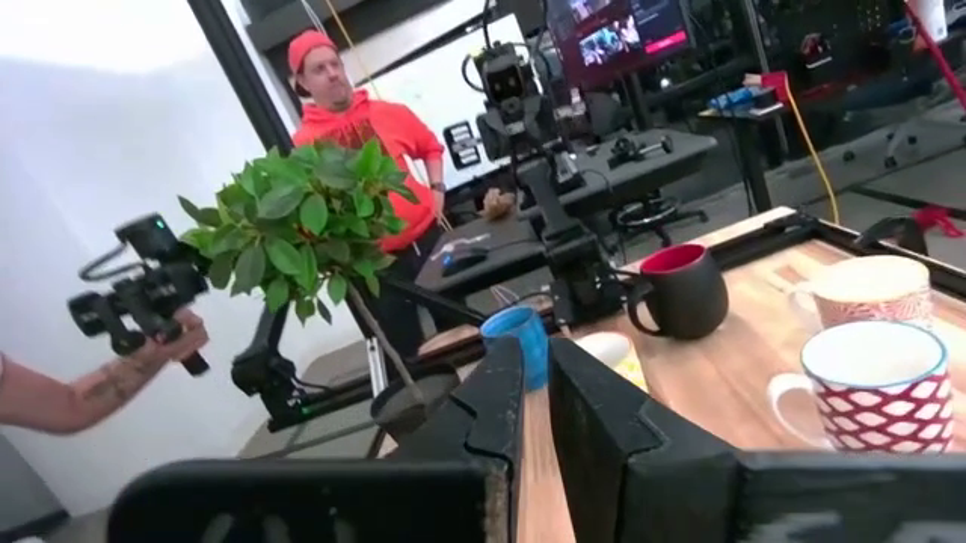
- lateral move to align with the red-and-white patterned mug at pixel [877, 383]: Right: 245 millimetres.
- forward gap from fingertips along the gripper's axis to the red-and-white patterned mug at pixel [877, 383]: 182 millimetres.
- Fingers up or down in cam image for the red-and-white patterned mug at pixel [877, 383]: Down.
